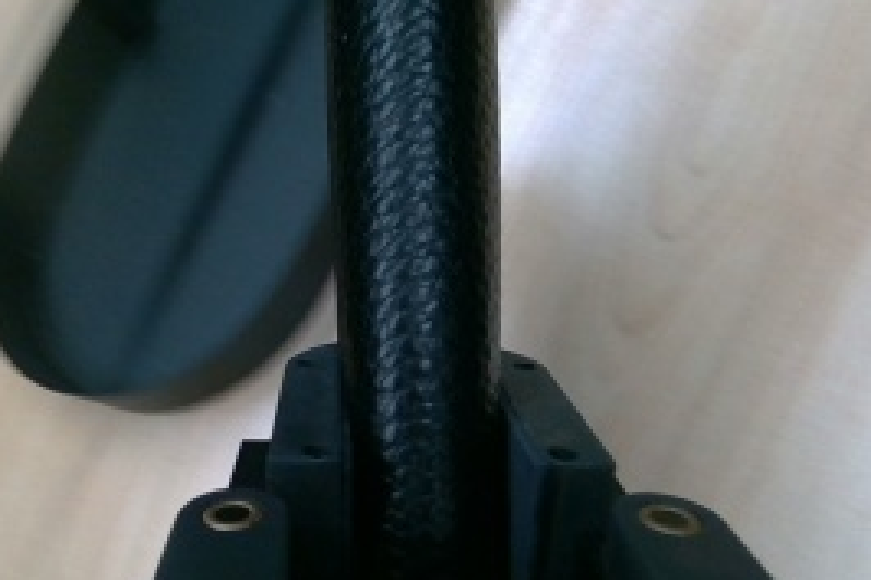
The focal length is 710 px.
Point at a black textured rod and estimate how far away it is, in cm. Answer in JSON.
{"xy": [410, 299], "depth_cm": 8.8}
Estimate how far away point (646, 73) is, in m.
0.22
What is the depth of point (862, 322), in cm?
18.0
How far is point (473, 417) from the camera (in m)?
0.09
